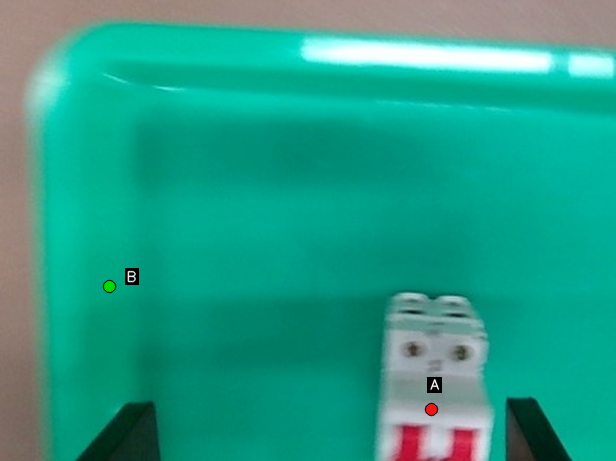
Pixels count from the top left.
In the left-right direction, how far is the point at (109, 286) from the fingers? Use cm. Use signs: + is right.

-10.2

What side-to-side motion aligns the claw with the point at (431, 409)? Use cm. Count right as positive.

+3.2

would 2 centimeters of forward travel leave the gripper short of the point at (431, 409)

yes

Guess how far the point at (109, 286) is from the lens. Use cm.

25.5

